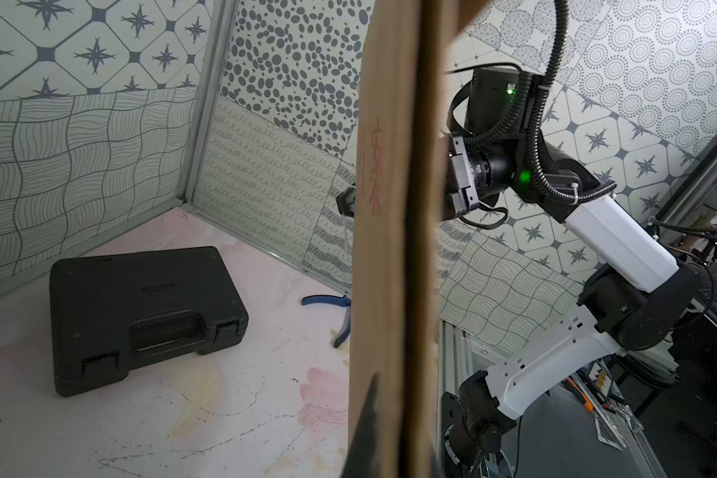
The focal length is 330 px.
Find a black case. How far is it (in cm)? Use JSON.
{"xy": [139, 309], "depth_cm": 48.4}
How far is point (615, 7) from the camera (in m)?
0.598
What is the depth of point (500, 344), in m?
0.892
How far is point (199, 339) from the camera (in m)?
0.510
